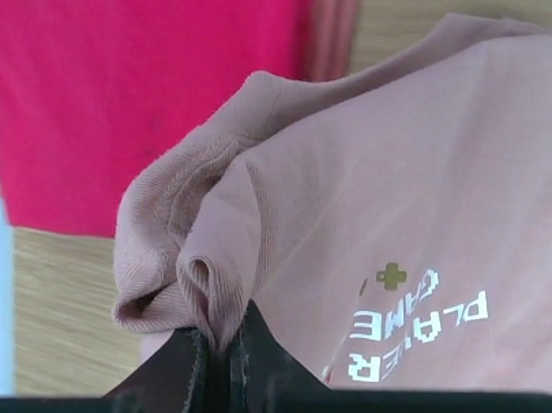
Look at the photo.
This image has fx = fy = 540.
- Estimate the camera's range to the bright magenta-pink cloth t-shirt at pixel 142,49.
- 30.0 centimeters
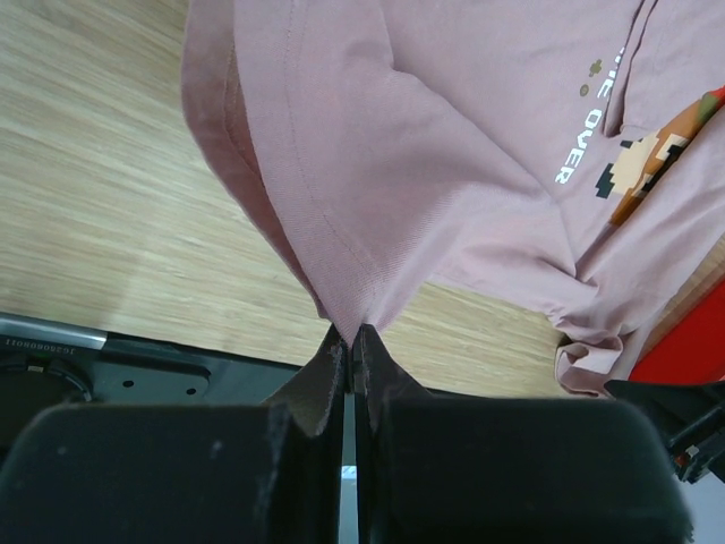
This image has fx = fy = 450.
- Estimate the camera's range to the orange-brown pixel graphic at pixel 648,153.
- 35.0 centimeters
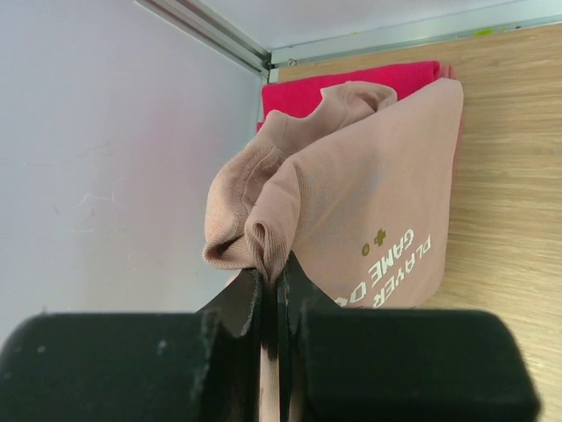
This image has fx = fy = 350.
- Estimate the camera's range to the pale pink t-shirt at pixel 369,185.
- 16.9 centimeters
